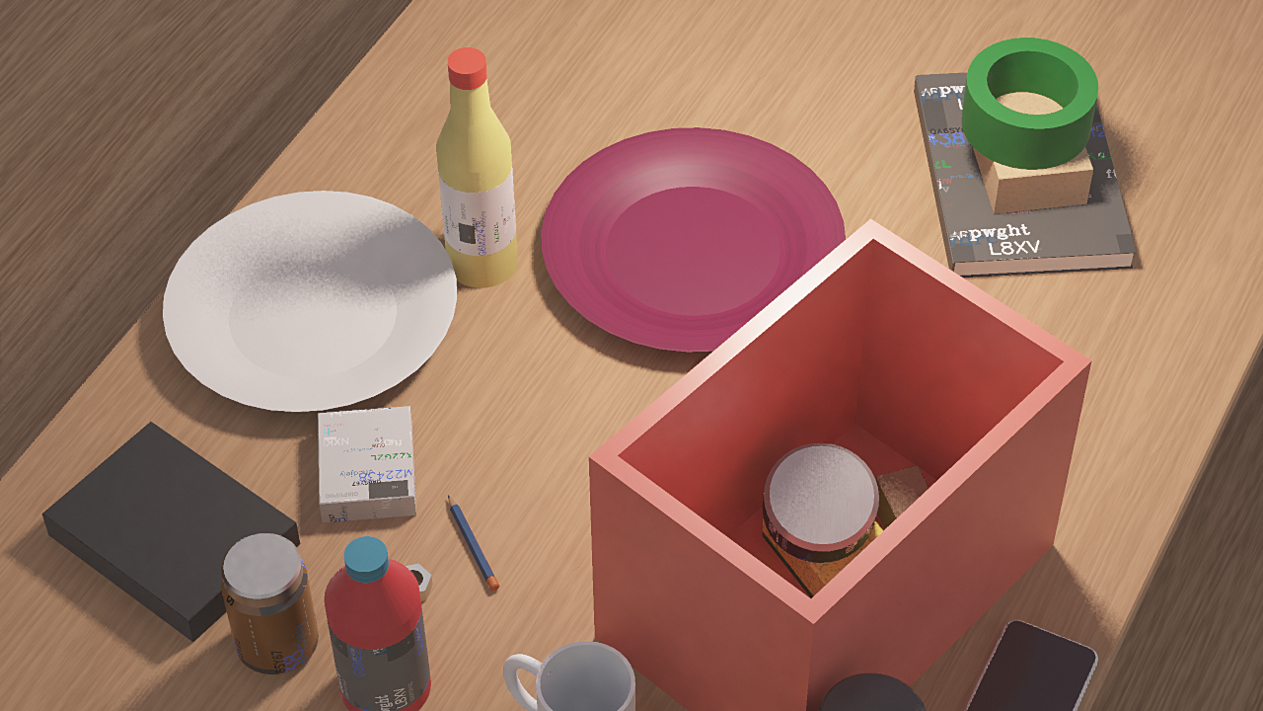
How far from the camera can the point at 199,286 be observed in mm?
2068

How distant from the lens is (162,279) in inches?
115.27

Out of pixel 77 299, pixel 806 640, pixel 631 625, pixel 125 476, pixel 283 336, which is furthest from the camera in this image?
pixel 77 299

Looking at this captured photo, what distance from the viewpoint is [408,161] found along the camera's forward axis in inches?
85.83

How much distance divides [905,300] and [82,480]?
64.5cm

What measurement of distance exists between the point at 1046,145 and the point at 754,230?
0.255 meters

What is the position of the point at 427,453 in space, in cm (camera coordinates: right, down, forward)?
(-16.1, 7.8, 197.2)

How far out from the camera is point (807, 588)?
6.148 ft

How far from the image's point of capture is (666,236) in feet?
6.939

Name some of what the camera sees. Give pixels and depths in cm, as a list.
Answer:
- bottle (377,631): 172.4 cm
- plate (686,234): 211.6 cm

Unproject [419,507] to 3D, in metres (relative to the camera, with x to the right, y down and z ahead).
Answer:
(-0.165, 0.118, 1.939)

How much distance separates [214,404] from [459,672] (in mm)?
330

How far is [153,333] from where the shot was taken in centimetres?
205.5

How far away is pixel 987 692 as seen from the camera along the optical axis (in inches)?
71.54

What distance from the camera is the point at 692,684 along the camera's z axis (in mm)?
1788

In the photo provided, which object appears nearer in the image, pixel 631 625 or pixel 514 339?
pixel 631 625

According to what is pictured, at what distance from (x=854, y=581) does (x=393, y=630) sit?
33.0 centimetres

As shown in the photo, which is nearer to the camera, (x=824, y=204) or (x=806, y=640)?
(x=806, y=640)
